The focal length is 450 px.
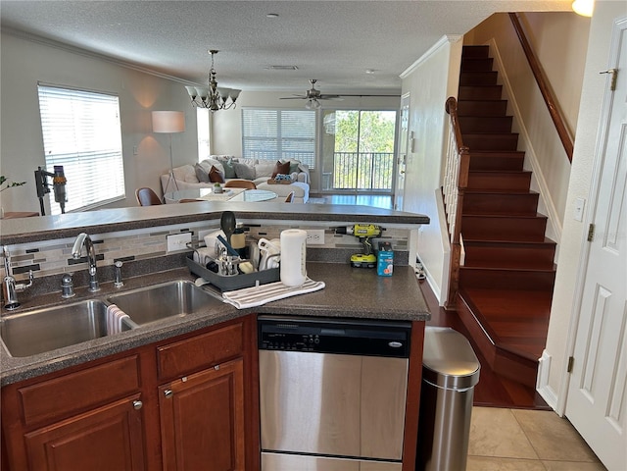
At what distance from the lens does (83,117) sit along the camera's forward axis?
5309 mm

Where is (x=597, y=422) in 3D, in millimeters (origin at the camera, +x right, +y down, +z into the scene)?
(1346, 886, 2127)

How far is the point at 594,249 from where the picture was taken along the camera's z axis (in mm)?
2164

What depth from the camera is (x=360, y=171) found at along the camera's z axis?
10711 mm

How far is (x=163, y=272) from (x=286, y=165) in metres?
7.90

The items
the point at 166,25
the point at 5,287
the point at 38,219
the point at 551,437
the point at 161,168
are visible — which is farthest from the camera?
the point at 161,168

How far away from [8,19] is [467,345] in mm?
4171

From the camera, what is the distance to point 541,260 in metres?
3.94

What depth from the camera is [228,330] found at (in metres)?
1.68

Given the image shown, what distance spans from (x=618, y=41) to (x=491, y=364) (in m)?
1.97

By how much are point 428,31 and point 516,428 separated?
3.14m

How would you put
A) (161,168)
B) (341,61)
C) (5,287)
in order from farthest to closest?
(161,168) > (341,61) > (5,287)

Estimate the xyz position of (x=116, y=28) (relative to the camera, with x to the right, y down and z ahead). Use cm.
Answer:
(-173, -181, 393)

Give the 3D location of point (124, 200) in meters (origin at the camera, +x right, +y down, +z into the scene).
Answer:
(-2.67, -0.49, 6.35)

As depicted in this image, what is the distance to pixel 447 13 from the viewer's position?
10.6 ft

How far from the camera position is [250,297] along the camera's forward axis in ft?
5.67

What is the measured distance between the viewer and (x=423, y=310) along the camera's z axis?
1672 mm

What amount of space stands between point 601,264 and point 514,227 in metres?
2.10

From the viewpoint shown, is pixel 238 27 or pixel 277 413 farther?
pixel 238 27

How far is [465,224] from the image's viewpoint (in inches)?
163

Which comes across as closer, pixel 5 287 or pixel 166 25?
pixel 5 287

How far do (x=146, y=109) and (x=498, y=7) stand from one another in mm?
5483

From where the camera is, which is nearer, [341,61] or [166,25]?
[166,25]
